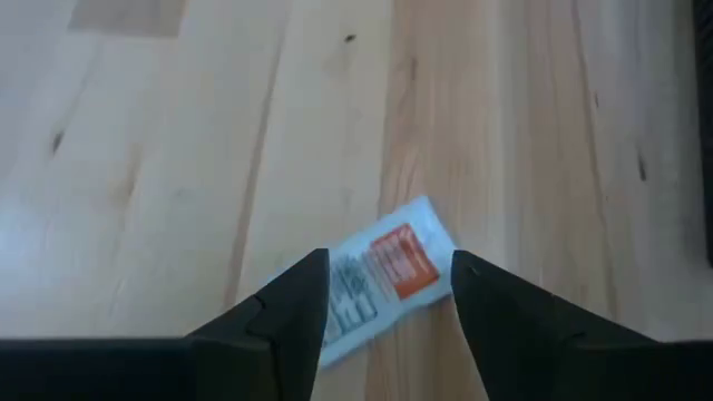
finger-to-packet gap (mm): 8
